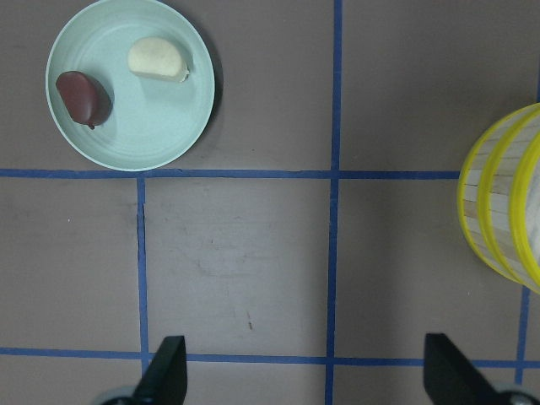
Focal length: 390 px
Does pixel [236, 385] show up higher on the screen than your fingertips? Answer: no
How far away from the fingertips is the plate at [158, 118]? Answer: about 38.6 cm
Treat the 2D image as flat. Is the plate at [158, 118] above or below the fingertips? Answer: above
